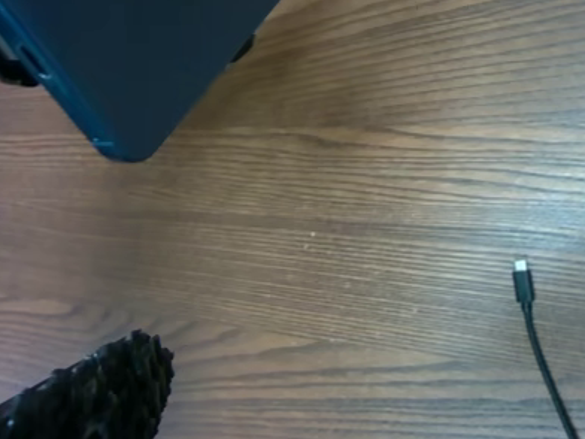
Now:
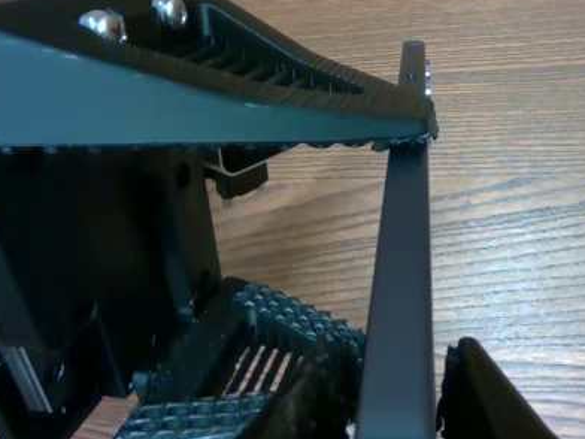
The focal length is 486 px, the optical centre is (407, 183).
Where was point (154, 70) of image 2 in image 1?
moved
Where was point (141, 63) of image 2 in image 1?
moved
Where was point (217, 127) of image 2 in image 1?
out of view
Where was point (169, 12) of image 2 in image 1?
out of view
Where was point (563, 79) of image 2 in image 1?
out of view
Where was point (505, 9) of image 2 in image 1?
out of view
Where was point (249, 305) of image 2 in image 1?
moved
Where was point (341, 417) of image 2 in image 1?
on the gripper
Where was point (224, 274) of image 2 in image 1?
[238, 73]
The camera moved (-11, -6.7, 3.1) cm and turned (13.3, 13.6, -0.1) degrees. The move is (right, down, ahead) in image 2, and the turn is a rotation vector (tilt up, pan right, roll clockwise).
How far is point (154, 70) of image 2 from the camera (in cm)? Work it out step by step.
Match in image 1: it moved, so can't triangulate
Depth ≈ 8.1 cm
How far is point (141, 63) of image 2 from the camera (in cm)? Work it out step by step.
Match in image 1: it moved, so can't triangulate
Depth ≈ 8.0 cm
